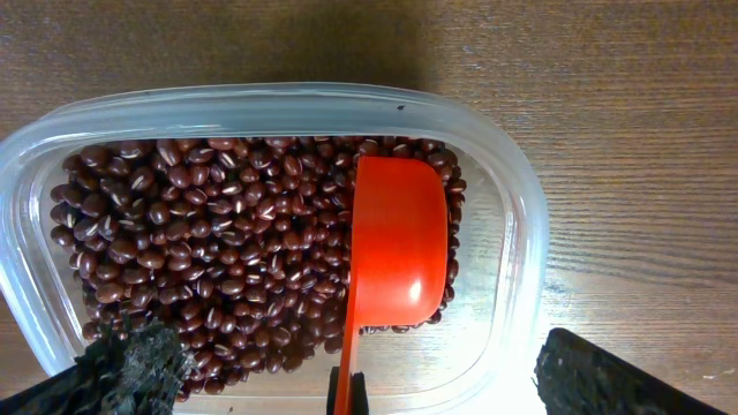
Question: How distant is the scoop at (398, 229) from the gripper fingertips?
A) 0.07m
B) 0.03m
Answer: B) 0.03m

